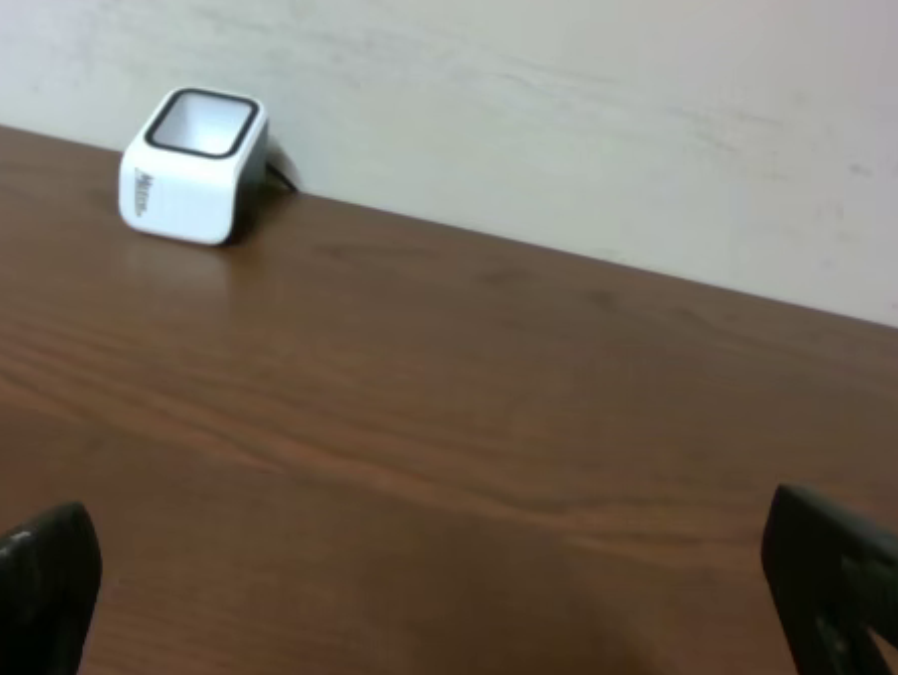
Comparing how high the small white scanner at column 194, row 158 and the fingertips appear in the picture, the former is higher.
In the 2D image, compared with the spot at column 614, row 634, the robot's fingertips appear higher.
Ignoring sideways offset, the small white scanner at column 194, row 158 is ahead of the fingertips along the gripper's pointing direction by 415 millimetres.
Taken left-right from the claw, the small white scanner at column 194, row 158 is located 169 millimetres to the left.
